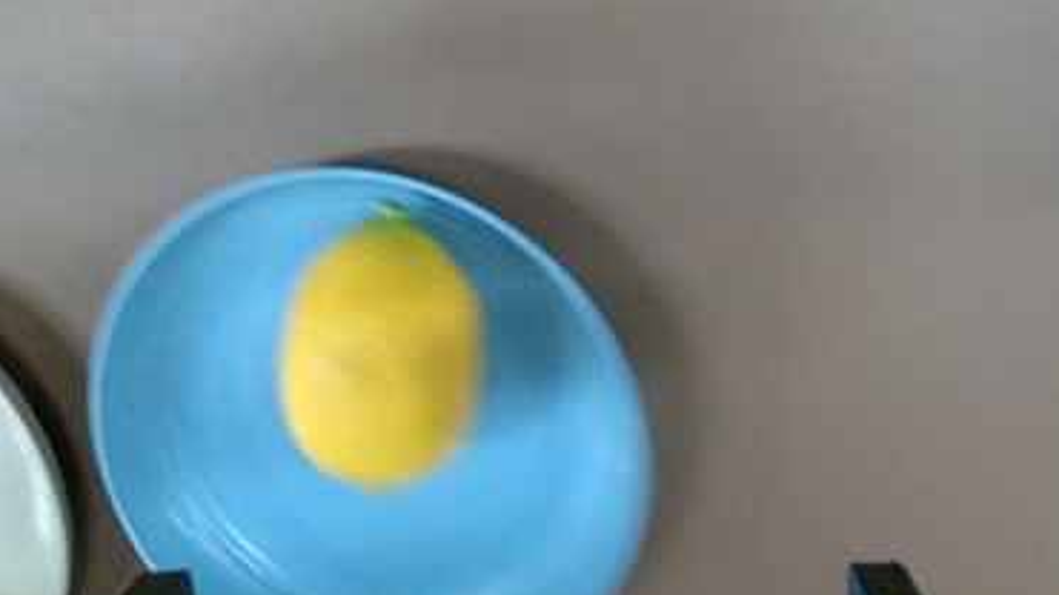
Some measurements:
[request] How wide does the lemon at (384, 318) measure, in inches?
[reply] 2.4
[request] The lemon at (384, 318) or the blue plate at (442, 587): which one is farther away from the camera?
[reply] blue plate
